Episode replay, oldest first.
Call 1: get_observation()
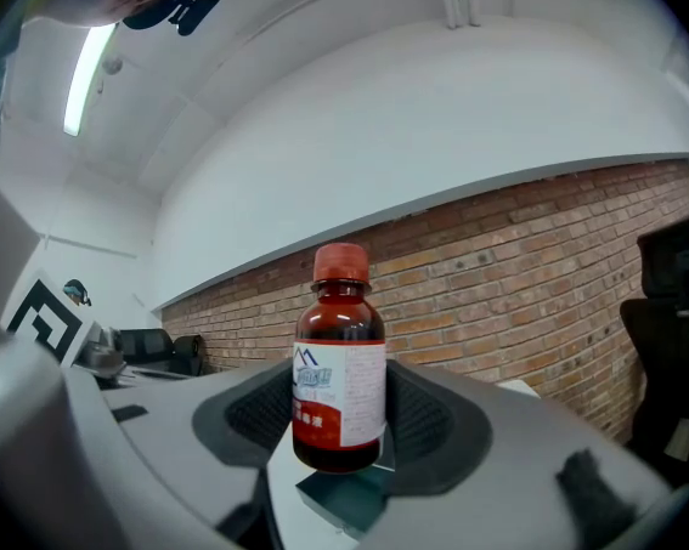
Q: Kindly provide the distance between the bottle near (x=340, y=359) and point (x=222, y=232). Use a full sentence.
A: As the crow flies, the bottle near (x=340, y=359) to point (x=222, y=232) is 120.7 centimeters.
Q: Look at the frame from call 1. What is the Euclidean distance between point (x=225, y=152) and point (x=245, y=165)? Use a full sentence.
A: The segment joining point (x=225, y=152) and point (x=245, y=165) has a length of 48.3 centimeters.
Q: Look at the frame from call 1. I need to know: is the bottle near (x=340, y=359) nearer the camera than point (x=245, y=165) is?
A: Yes.
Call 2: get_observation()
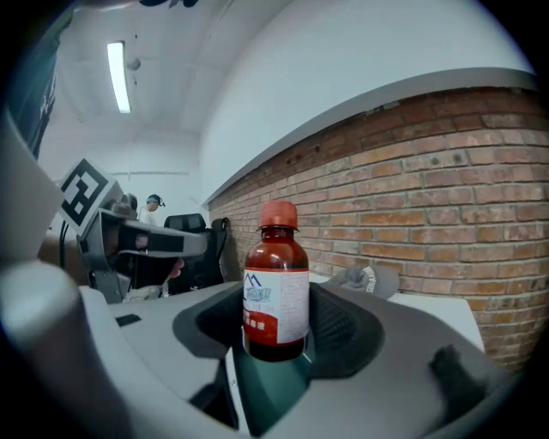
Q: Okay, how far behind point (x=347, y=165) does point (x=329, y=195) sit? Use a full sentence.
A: The camera's distance to point (x=329, y=195) is greater than its distance to point (x=347, y=165) by 7.8 centimeters.
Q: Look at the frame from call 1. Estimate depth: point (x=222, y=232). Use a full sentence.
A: The camera sees point (x=222, y=232) at a depth of 98.2 centimeters.
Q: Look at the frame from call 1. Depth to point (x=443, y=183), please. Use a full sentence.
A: The range from the camera to point (x=443, y=183) is 52.4 centimeters.
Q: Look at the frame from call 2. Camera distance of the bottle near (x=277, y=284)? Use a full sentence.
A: The distance from the camera to the bottle near (x=277, y=284) is 7.3 centimeters.
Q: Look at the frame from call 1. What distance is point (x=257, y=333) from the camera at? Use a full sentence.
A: Judging by eye, point (x=257, y=333) is 94.3 centimeters from the camera.
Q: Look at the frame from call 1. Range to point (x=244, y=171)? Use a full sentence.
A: Point (x=244, y=171) is at a depth of 99.8 centimeters.
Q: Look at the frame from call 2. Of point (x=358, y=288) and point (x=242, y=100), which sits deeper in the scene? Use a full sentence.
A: Between point (x=358, y=288) and point (x=242, y=100), the one lying at greater depth is point (x=242, y=100).
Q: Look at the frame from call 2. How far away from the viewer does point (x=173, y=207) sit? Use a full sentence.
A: Point (x=173, y=207) has a depth from the camera of 214.5 centimeters.
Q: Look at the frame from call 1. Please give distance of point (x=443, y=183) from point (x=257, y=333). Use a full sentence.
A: The vector from point (x=443, y=183) to point (x=257, y=333) has a length of 110.3 centimeters.
